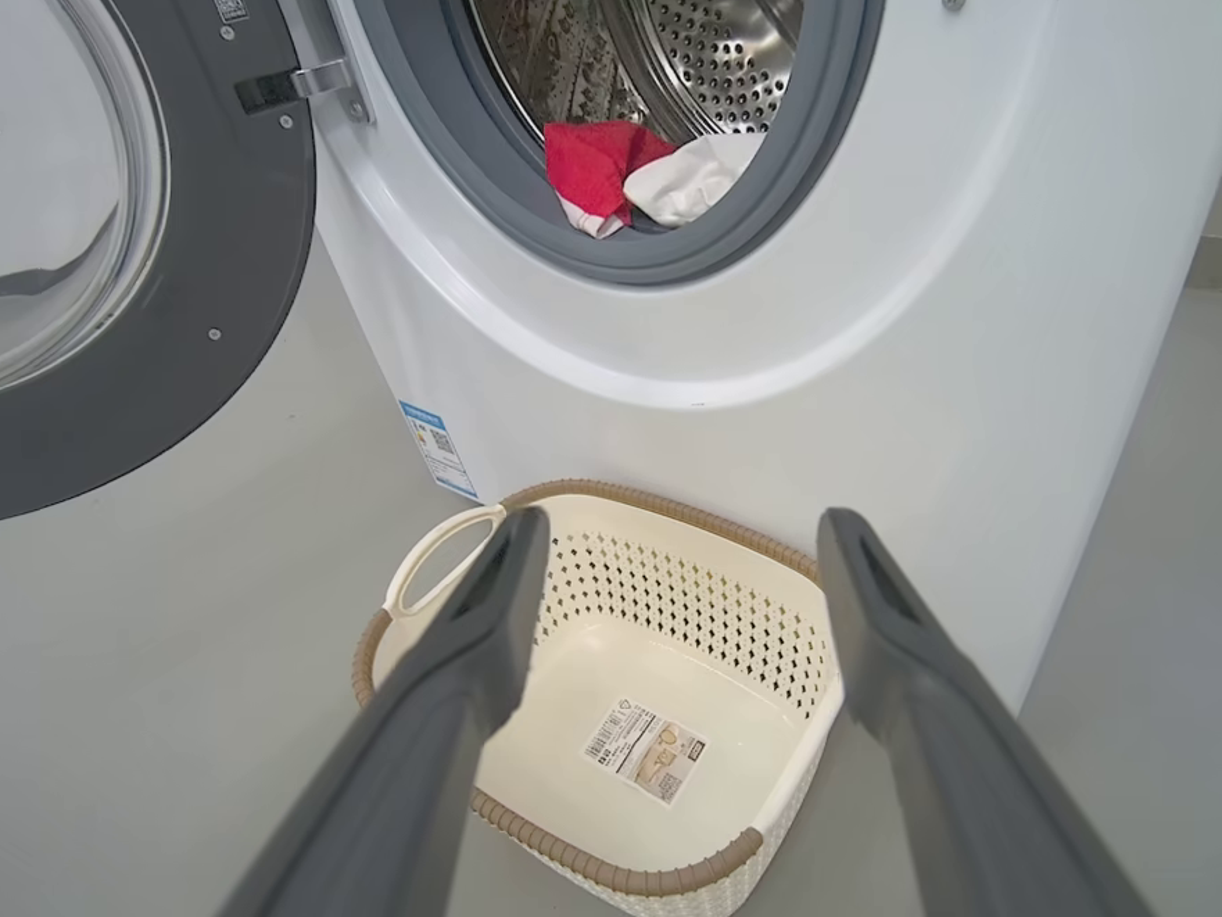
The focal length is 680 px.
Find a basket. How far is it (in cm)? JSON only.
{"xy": [645, 769], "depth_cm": 47.0}
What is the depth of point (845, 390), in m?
0.352
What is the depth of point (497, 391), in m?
0.552
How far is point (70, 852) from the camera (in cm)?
48.1
